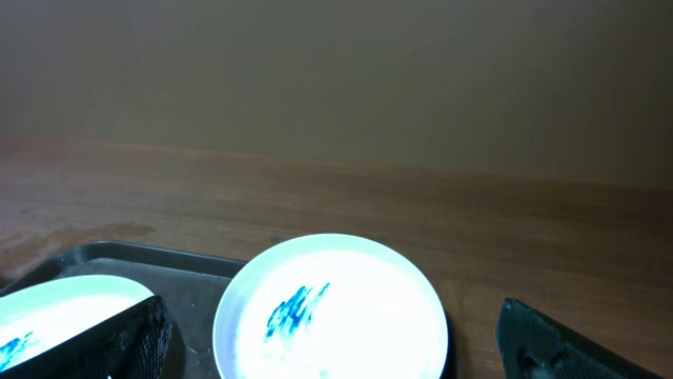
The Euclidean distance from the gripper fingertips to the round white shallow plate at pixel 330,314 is 218mm.
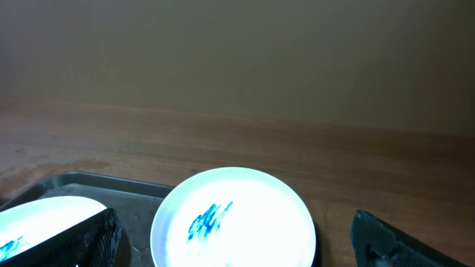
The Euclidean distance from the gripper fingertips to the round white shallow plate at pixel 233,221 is 222mm.
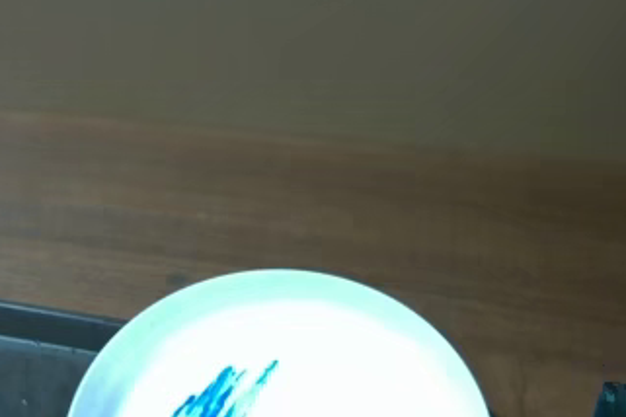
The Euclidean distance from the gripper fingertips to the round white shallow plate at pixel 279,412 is 222mm.
